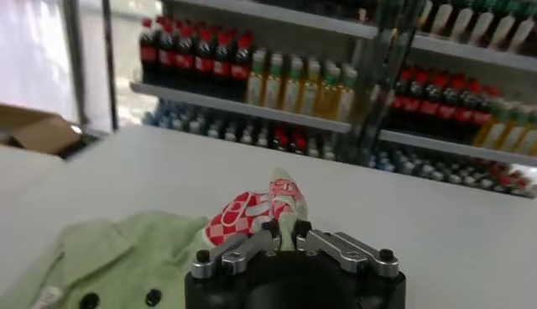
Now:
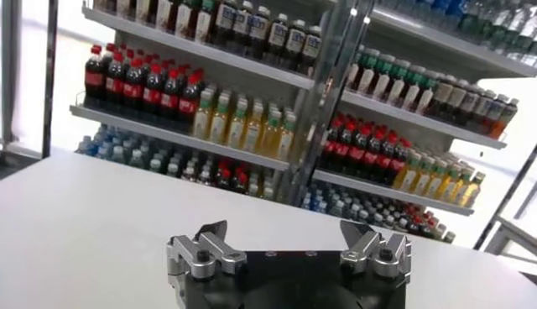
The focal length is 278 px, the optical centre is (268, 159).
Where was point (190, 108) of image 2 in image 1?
[242, 74]
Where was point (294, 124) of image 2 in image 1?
[354, 81]
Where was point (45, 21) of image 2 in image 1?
[99, 3]
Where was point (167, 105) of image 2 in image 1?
[219, 72]
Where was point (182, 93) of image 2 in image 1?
[233, 58]
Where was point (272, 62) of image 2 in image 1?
[327, 11]
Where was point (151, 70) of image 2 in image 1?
[200, 37]
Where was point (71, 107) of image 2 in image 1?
[131, 84]
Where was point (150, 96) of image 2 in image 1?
[202, 65]
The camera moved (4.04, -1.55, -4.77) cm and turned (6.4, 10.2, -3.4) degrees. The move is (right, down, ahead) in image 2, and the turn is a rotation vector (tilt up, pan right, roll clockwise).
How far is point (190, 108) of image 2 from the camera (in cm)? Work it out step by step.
In image 1: (242, 74)
Lens distortion: small
With the camera's turn undone = (242, 74) rotated by (-6.4, -10.2, 3.4) degrees = (196, 102)
Disparity in x = 196 - 190 = 6 px, too small to triangulate
Depth ~ 110.6 cm
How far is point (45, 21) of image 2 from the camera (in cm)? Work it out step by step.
In image 1: (99, 3)
Lens distortion: small
With the camera's turn undone = (99, 3) rotated by (-6.4, -10.2, 3.4) degrees = (46, 13)
Disparity in y = 13 - 21 = -8 px, too small to triangulate
Depth ~ 153.2 cm
